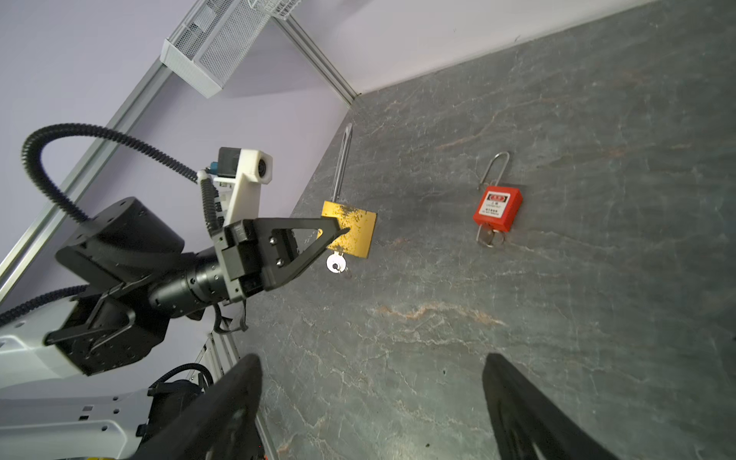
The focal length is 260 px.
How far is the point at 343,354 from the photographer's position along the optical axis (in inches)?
14.92

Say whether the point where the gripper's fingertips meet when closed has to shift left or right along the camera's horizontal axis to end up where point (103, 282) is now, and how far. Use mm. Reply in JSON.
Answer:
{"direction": "left", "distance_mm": 239}

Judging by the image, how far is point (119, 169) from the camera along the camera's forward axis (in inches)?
21.27

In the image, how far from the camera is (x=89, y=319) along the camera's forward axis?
9.52 inches

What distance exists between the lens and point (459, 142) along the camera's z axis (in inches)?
16.38

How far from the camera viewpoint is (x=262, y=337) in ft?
1.770

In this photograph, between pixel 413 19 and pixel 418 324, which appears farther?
pixel 413 19

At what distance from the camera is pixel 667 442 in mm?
169

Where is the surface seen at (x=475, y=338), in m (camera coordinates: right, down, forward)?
(0.109, 0.116, 0.272)

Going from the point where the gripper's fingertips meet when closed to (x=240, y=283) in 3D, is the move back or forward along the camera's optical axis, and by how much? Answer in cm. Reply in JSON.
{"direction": "forward", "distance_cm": 13.4}

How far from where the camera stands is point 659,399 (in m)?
0.179

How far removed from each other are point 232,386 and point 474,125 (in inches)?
17.12

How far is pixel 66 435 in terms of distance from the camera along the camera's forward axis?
1.010 feet

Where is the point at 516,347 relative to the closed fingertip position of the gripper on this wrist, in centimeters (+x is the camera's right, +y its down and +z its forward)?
(13.9, 6.2, 15.1)

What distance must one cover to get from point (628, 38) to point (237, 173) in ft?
1.565

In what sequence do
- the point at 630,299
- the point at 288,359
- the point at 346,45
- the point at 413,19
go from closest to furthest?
the point at 630,299, the point at 288,359, the point at 413,19, the point at 346,45

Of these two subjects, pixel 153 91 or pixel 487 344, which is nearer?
pixel 487 344

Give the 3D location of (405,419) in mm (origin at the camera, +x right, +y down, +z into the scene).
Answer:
(36, 203, 282)

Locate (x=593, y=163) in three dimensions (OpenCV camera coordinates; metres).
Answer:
(0.235, -0.057, 0.273)

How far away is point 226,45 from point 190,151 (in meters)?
0.250

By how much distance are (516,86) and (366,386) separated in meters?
0.452

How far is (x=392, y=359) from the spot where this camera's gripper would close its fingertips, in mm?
257

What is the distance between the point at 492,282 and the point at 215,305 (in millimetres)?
308

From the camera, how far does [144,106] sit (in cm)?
53.5

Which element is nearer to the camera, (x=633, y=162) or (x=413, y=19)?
(x=633, y=162)

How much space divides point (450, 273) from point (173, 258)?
0.300 m

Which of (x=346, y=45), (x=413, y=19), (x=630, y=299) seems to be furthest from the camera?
(x=346, y=45)
